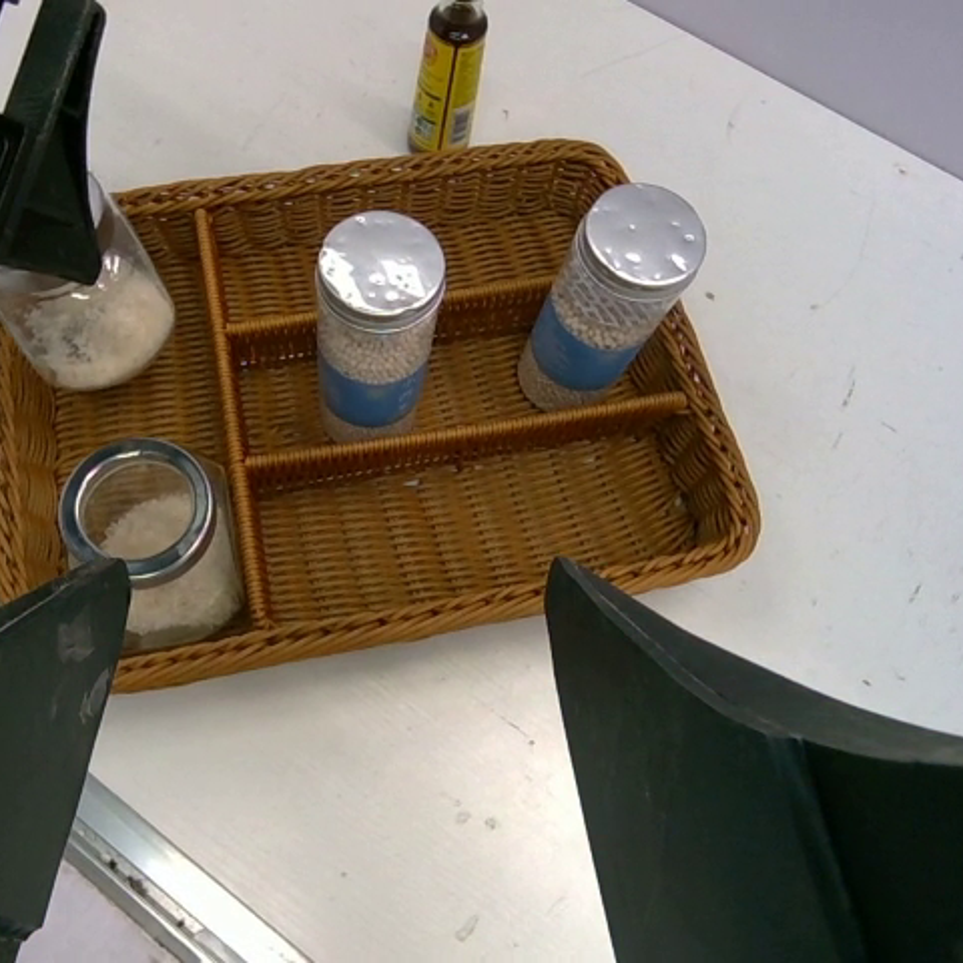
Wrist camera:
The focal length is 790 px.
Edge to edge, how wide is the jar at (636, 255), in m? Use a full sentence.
The estimated width of the jar at (636, 255) is 0.055m.
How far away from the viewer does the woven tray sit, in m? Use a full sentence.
The estimated depth of the woven tray from the camera is 0.460m.
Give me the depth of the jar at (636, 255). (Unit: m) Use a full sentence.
The distance from the camera to the jar at (636, 255) comes out to 0.357m.
